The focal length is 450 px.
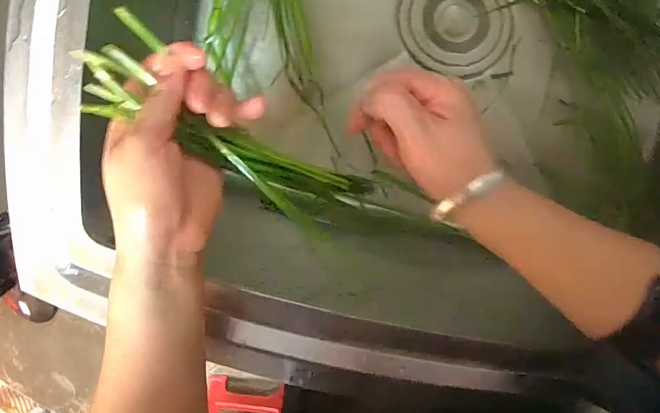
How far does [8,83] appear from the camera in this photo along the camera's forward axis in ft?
0.832

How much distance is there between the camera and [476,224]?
25.0cm

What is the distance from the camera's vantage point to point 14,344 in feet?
4.883

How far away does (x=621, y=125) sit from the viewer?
34.9cm

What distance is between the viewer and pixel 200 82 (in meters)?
0.224

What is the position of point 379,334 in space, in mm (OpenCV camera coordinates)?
(33, 87, 292)

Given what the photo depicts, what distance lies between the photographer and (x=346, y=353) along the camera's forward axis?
0.971 feet

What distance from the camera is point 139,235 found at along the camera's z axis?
205mm

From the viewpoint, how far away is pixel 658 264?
0.703 ft

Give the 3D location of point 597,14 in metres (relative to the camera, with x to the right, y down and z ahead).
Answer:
(0.243, -0.170, 0.320)

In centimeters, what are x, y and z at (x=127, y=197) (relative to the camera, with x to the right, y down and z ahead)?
(-9.9, -0.3, 20.1)

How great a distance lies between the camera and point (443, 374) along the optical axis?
0.297 meters
